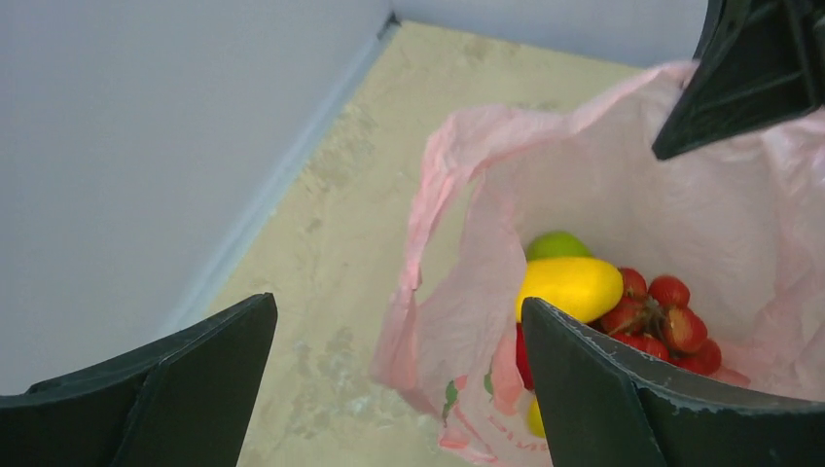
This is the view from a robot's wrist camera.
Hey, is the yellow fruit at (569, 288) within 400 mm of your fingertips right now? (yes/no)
yes

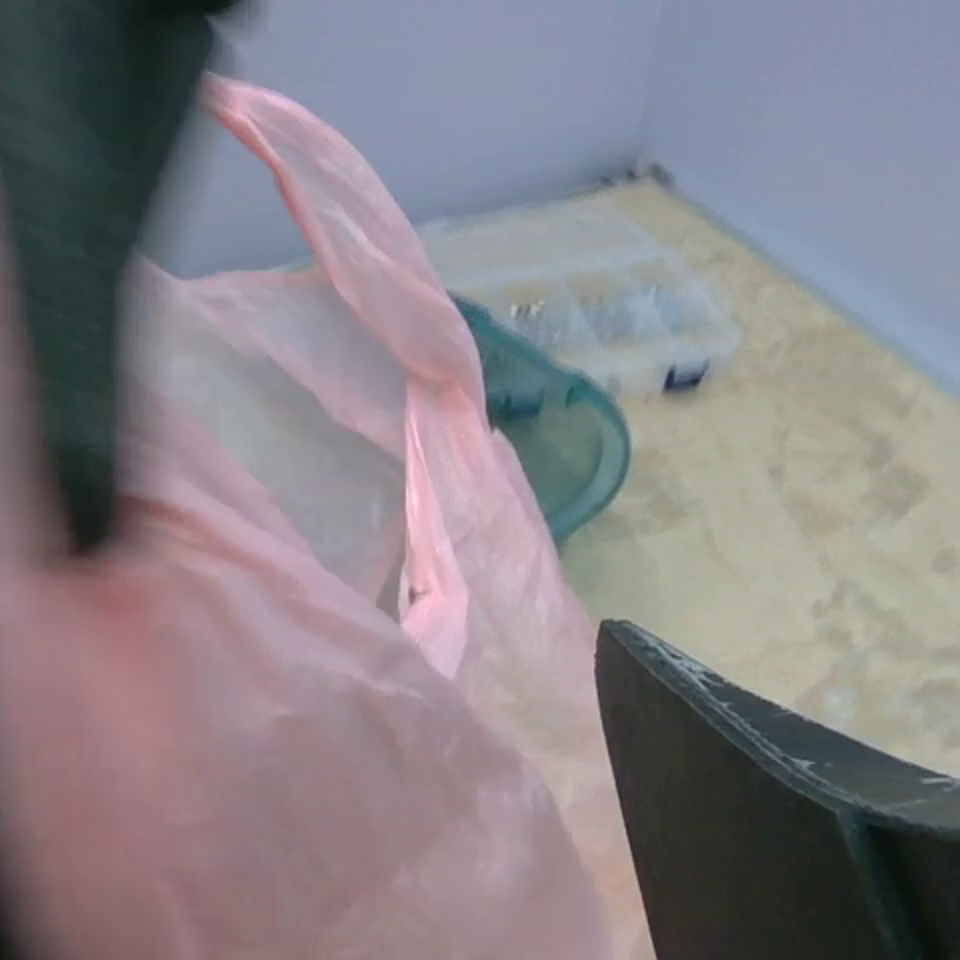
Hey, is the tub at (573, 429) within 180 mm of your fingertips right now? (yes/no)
no

